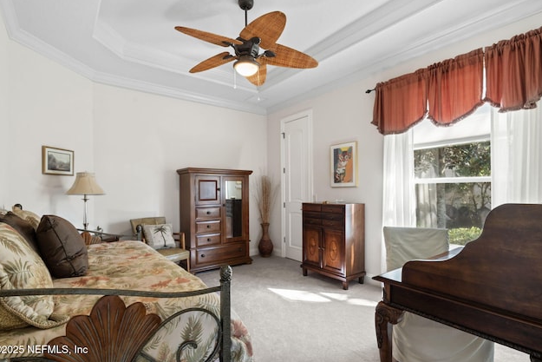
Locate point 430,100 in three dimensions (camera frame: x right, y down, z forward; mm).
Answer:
(1659, -839, 2748)

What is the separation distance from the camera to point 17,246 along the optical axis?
1.13 meters

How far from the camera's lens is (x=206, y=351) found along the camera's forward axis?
1202 mm

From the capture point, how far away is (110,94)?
3.69 m

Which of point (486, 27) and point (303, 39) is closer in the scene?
point (486, 27)

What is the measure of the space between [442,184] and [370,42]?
1.74m

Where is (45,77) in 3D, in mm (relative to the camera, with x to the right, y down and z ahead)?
(-2503, -1146, 2914)

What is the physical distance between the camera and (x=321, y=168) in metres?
4.15

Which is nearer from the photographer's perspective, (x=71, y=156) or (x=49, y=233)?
(x=49, y=233)

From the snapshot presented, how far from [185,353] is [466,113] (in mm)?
2950

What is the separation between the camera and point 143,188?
12.9 ft

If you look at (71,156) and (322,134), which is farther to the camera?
(322,134)

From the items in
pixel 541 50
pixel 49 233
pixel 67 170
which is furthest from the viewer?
pixel 67 170

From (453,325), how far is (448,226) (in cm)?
215

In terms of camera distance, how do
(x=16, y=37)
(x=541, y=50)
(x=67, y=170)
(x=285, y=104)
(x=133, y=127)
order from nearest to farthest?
(x=541, y=50) < (x=16, y=37) < (x=67, y=170) < (x=133, y=127) < (x=285, y=104)

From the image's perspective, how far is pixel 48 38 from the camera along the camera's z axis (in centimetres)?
271

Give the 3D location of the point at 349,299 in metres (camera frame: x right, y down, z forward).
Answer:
(0.86, 1.31, 2.91)

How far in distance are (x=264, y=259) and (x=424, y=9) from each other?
4.03 meters

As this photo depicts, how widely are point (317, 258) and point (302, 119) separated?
230 centimetres

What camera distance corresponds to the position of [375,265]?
11.1 ft

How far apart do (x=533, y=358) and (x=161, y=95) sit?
4.58 meters

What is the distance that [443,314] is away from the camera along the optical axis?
1084mm
